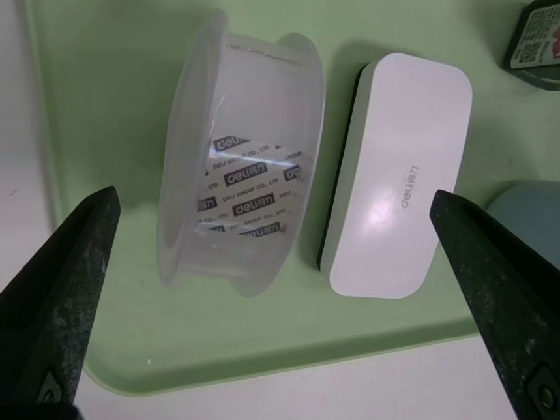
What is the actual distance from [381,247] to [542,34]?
146 mm

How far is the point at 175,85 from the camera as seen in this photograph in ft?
0.675

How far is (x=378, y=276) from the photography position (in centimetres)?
23.8

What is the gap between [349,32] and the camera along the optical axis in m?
0.229

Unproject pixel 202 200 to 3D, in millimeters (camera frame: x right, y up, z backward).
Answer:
(-23, 3, -124)

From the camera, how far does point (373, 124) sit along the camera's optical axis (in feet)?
0.701

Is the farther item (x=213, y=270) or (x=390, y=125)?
(x=390, y=125)

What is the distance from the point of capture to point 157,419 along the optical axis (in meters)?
0.245

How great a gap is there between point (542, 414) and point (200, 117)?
0.351 feet

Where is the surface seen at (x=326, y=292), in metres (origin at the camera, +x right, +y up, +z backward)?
(0.028, -0.051, -0.261)

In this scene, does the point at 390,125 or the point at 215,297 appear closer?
the point at 390,125

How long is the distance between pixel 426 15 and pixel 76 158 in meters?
0.203

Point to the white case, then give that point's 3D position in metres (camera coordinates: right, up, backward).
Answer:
(399,173), at (0.060, 0.019, -0.222)

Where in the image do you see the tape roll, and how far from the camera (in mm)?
(236, 173), 124 mm

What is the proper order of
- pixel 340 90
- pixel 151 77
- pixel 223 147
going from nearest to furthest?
pixel 223 147
pixel 151 77
pixel 340 90

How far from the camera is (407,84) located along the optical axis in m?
0.217

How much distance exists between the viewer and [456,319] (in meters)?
0.299

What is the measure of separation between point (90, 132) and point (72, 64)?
32 millimetres

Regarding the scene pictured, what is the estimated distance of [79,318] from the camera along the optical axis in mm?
87
